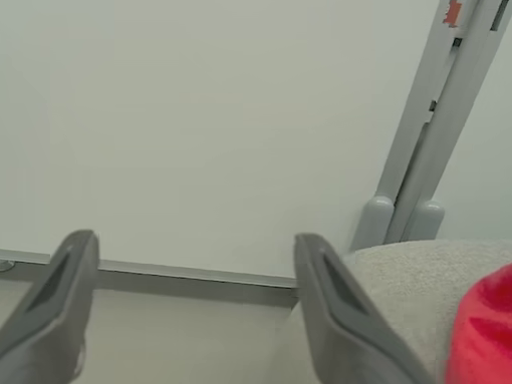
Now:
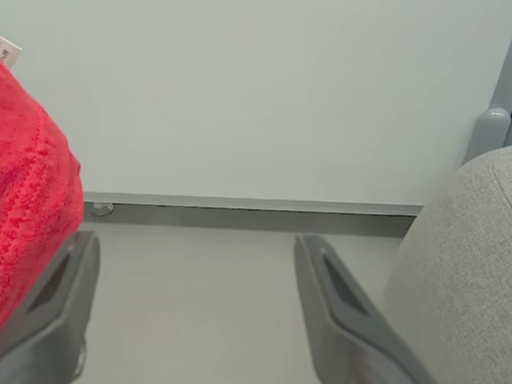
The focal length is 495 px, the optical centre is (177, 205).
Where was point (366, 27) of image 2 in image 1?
[266, 113]
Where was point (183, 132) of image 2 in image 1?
[88, 196]
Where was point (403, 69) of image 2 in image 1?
[298, 154]
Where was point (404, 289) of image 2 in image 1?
[278, 379]
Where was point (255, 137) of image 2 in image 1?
[159, 206]
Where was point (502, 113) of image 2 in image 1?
[386, 201]
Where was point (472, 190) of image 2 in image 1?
hidden
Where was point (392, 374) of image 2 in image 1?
on the gripper
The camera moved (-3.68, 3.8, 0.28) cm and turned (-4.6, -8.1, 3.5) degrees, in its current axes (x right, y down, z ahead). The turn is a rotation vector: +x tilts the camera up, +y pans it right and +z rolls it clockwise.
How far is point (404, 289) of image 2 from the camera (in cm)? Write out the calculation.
Match in image 1: (278, 379)
Lens distortion: small
Corrected for the turn = (278, 379) rotated by (4.6, 8.1, -3.5) degrees = (360, 333)
Parallax in x = 360 − 404 = -44 px
Pixels from centre = 360 − 177 = 183 px
Depth = (focal length × move right − pixels from centre × move ahead) ÷ parallax = (495 × (-3.68) − 183 × 0.28) ÷ (-44) = (-1821.6 − 51.24) ÷ (-44) = -1872.84 ÷ (-44) = 42.6 cm
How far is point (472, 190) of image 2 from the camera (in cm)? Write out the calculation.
Match in image 1: hidden, so can't triangulate
Depth ≈ 36.9 cm
